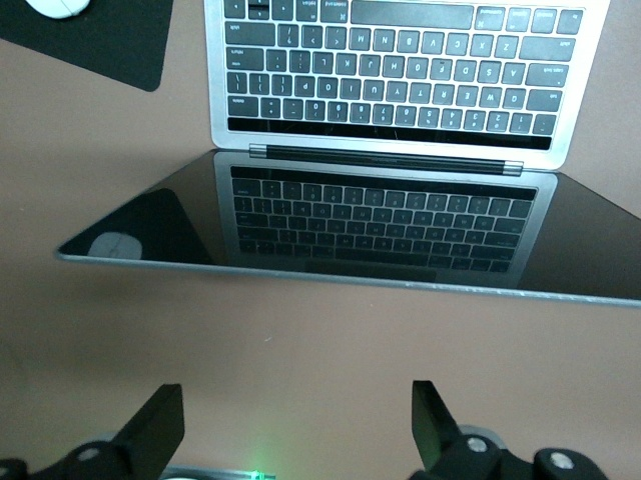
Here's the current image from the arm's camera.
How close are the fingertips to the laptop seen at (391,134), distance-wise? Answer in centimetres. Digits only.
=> 23.4
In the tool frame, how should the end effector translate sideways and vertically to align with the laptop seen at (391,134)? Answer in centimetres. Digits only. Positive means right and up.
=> 6.7, 14.0
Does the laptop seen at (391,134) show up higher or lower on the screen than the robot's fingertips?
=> higher
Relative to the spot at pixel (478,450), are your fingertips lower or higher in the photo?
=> higher
